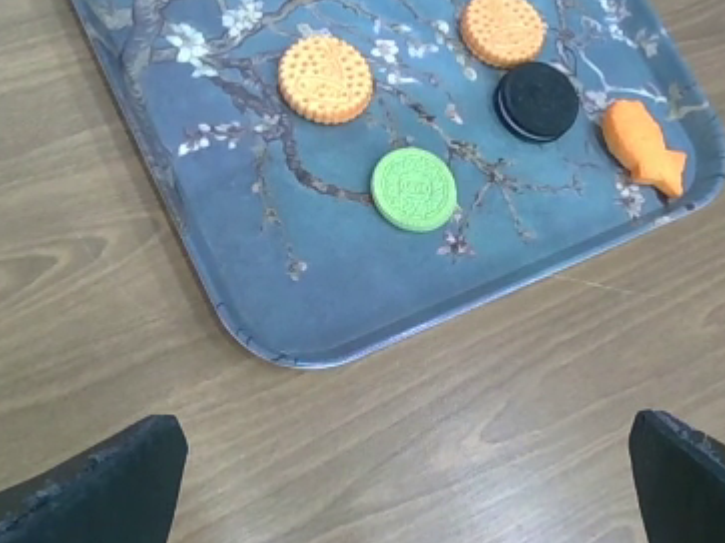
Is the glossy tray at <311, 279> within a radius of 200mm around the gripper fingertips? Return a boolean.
False
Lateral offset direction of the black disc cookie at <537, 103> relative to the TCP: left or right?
right
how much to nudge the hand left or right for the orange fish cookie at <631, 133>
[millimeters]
right 124
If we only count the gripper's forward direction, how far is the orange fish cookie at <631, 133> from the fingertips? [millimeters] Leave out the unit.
283
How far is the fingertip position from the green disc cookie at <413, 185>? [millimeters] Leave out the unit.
269
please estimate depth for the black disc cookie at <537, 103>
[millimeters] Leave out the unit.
429
